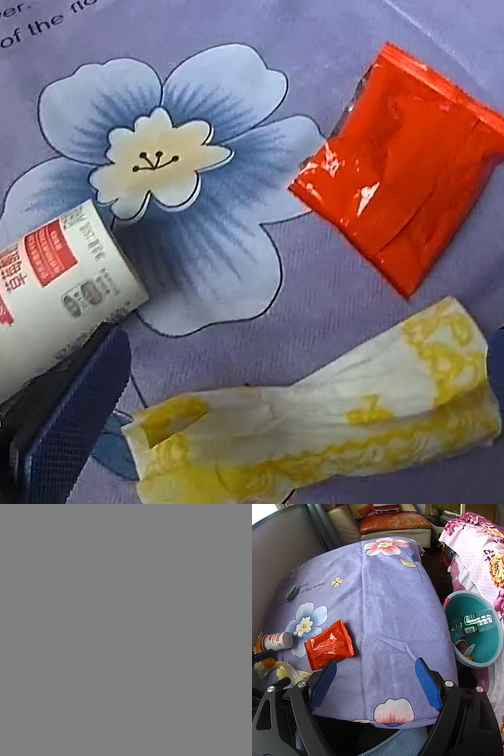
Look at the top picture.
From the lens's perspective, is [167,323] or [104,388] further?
[167,323]

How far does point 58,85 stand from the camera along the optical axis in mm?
234

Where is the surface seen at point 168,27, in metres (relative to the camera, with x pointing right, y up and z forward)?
(-0.051, 0.128, 0.250)

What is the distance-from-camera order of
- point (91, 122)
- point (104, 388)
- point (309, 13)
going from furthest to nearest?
point (309, 13) > point (91, 122) > point (104, 388)

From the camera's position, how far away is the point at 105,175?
211 millimetres

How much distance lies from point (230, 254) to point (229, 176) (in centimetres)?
3.7

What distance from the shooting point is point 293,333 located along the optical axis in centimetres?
18.0

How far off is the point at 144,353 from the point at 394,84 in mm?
162

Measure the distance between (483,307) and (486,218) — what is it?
1.67 inches

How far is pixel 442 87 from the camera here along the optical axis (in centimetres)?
20.6

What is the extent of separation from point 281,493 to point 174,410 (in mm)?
52

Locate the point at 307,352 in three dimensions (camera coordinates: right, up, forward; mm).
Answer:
(20, -38, 176)

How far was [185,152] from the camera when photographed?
0.704 feet

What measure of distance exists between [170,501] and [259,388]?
5.0 centimetres

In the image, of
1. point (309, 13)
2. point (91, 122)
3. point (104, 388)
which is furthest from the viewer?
point (309, 13)

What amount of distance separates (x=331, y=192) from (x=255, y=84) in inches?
3.31

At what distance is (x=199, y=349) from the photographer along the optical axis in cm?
17.9

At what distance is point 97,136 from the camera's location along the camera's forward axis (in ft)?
0.722

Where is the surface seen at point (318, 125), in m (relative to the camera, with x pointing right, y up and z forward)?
(0.031, 0.060, 0.216)

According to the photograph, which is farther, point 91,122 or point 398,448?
point 91,122

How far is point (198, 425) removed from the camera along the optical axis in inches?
5.75

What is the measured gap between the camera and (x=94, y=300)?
151 mm

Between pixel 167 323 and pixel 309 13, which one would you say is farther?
pixel 309 13
